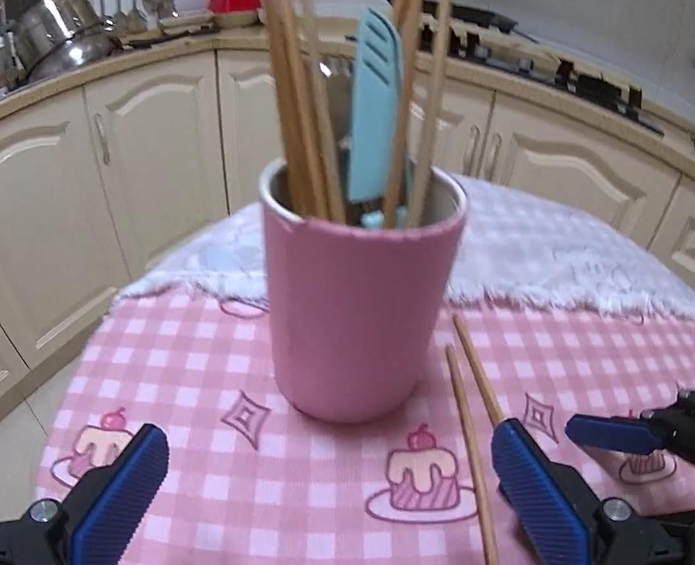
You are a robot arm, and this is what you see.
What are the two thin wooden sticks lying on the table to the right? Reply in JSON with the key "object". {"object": "chopsticks"}
does point (219,351) sit further than 49cm away from the lens
Reply YES or NO. NO
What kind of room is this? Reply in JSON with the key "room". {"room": "kitchen"}
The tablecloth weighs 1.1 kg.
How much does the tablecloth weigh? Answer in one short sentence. The tablecloth weighs 1.1 kg.
How far is the pink cup near (358,321) from me, looking through this camera (cm)? Leave out the unit. 14.2
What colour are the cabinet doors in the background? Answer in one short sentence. The cabinet doors are cream.
